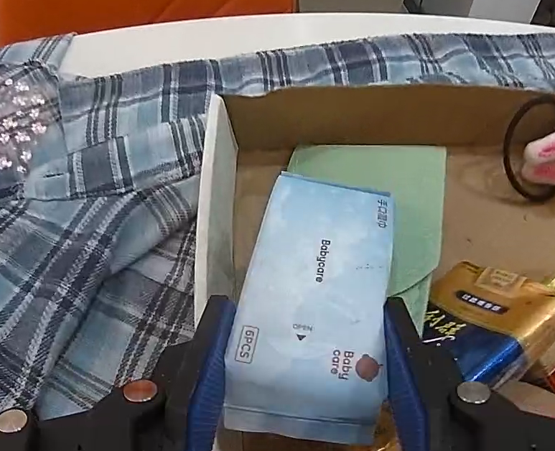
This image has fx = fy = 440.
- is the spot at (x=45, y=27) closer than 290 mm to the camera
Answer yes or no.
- no
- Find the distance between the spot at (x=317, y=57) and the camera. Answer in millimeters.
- 249 mm
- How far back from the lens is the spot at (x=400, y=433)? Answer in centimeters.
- 8.7 cm
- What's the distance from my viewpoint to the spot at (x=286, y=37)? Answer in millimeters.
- 262 mm
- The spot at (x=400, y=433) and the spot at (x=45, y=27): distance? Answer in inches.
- 22.2 in
